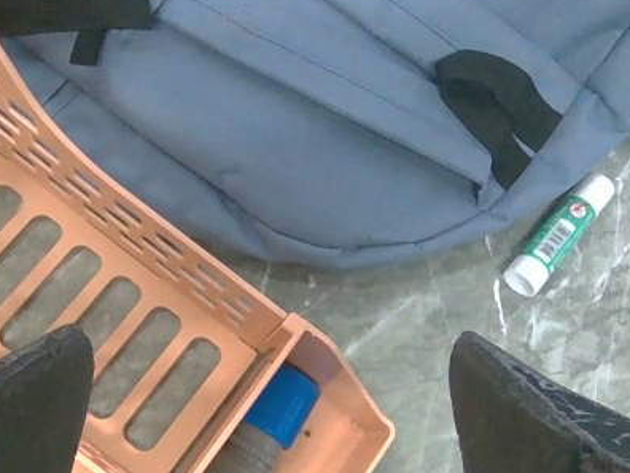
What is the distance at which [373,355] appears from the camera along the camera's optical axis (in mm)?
344

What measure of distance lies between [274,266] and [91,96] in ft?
0.39

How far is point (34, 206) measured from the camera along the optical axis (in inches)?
12.69

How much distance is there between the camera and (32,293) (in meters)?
0.31

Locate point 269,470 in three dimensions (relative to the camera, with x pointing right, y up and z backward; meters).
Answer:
(-0.020, -0.101, -0.291)

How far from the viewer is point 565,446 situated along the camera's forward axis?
85 millimetres

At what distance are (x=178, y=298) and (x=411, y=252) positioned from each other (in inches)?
4.52

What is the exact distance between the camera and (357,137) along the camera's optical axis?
33.7 centimetres

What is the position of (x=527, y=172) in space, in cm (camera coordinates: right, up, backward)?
(11.1, 3.3, -36.5)

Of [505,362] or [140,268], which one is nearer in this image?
[505,362]

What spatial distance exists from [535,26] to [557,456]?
12.64 inches

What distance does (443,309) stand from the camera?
1.179 ft

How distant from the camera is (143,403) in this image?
0.31 meters

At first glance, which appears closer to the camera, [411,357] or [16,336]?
[16,336]

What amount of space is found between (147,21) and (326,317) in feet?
0.54

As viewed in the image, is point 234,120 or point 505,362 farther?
point 234,120

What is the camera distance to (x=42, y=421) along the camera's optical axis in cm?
11.7

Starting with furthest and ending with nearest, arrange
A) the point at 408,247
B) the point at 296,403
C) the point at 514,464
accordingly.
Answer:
the point at 408,247 > the point at 296,403 > the point at 514,464

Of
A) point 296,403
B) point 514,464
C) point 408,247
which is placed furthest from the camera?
point 408,247

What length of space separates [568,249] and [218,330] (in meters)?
0.19

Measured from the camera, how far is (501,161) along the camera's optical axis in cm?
36.3

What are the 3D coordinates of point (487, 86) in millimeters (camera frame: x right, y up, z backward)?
(86, 75, -350)

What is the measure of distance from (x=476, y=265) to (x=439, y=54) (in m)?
0.11
